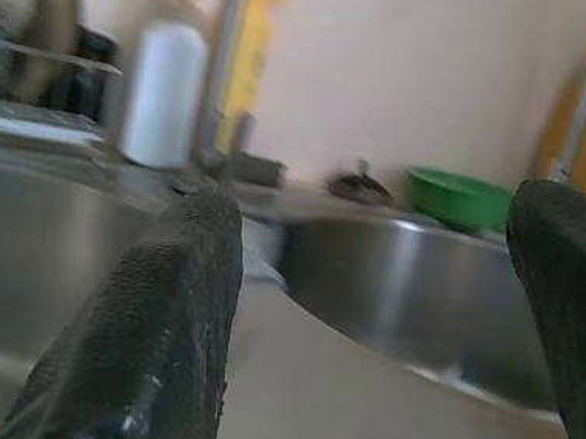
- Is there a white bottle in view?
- Yes.
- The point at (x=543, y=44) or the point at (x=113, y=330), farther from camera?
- That would be the point at (x=543, y=44).
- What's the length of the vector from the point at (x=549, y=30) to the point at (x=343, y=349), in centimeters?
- They're about 67.8cm apart.
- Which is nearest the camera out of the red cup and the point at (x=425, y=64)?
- No red cup in view, so I can't say.
